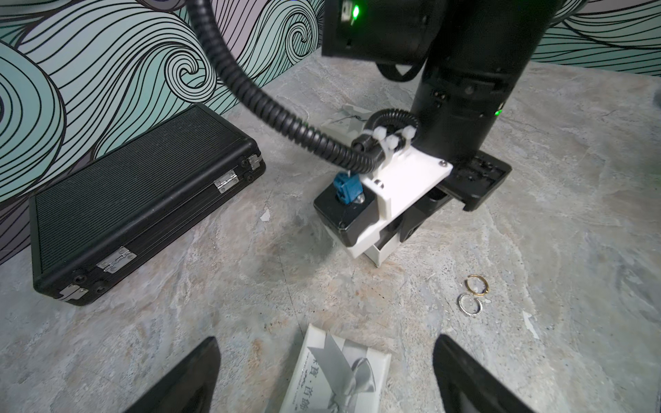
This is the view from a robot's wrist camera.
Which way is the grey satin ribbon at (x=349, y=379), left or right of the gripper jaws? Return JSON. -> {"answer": "right"}
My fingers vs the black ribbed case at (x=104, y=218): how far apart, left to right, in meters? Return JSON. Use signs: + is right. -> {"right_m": -0.286}
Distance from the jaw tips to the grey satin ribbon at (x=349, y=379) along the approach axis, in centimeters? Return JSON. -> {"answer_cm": 4.1}
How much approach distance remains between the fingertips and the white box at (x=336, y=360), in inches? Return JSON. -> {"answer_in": 2.1}
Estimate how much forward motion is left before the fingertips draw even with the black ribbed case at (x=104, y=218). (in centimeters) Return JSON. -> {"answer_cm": 20.0}
